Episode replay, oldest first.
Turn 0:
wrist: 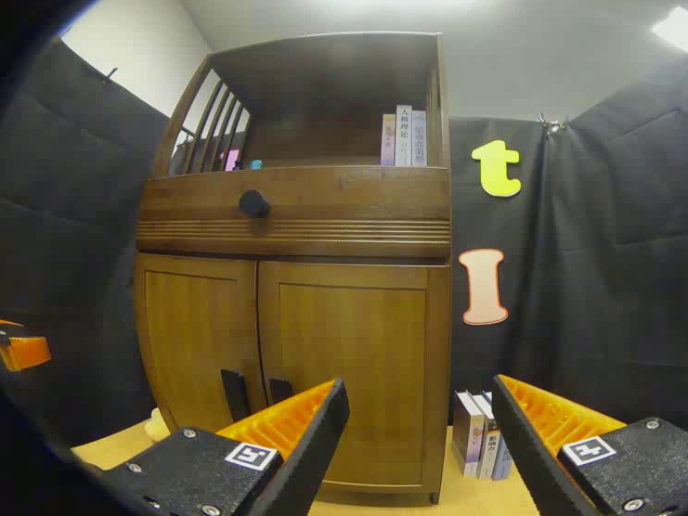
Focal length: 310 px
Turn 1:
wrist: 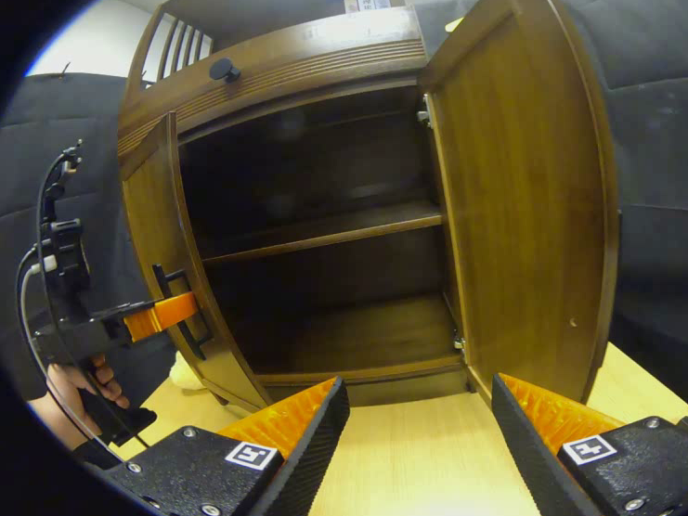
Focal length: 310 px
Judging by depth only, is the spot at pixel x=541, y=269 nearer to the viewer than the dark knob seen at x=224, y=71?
Yes
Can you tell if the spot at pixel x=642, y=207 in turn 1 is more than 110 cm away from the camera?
No
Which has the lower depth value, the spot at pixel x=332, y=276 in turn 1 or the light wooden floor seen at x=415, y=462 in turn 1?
The light wooden floor seen at x=415, y=462 in turn 1
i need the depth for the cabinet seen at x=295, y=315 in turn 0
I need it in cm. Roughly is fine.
41 cm
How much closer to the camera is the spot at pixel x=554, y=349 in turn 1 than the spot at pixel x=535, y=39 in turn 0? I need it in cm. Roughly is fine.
83 cm
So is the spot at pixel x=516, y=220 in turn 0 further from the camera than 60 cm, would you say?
Yes
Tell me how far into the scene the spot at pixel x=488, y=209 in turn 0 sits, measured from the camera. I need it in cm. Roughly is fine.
104 cm
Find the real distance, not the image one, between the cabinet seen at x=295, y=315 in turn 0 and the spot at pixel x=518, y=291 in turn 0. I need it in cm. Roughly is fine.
93 cm
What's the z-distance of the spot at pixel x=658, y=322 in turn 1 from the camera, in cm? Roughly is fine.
39 cm
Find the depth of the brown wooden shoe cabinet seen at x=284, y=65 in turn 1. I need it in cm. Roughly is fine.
33 cm
